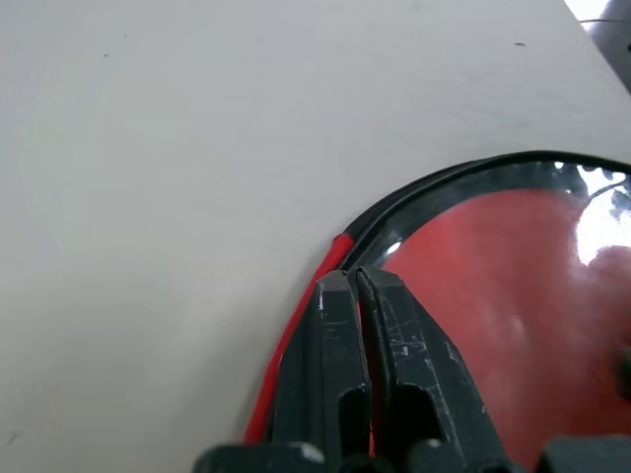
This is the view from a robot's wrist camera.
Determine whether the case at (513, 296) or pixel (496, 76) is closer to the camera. case at (513, 296)
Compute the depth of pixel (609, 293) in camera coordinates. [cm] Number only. 14.4
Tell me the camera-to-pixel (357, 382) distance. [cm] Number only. 6.1
